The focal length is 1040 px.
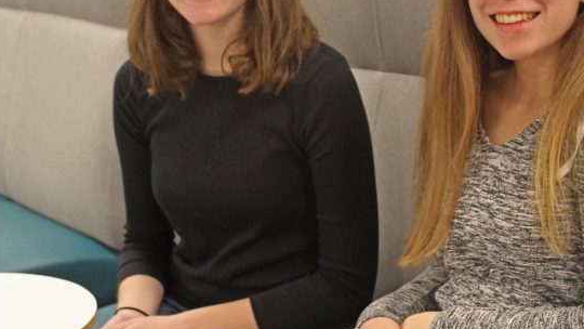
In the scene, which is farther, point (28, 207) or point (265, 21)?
point (28, 207)

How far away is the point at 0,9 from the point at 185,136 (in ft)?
5.51

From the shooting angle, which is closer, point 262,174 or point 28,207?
point 262,174

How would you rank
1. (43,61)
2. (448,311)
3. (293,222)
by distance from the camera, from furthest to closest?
(43,61) > (293,222) > (448,311)

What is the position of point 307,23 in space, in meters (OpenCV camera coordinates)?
(0.03, -0.26, 1.95)

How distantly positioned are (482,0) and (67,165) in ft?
5.29

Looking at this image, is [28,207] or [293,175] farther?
[28,207]

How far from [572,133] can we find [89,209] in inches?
65.3

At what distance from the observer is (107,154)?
2766 mm

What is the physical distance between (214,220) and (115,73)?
972 mm

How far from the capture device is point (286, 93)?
188 centimetres

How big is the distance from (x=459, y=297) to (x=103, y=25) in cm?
158

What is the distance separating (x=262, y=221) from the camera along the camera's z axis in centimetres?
192

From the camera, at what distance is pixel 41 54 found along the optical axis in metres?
3.12

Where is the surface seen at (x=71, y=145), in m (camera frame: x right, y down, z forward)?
(-0.61, -0.05, 2.90)

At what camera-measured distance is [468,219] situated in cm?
166

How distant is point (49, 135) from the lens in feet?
9.90

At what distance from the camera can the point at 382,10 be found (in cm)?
217

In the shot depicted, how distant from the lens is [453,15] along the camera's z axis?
5.63ft

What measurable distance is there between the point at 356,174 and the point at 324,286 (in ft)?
0.69

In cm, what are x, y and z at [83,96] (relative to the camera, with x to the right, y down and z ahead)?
(-57, -19, 289)

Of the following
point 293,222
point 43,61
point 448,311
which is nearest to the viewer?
point 448,311

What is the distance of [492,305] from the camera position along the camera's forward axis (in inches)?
64.1
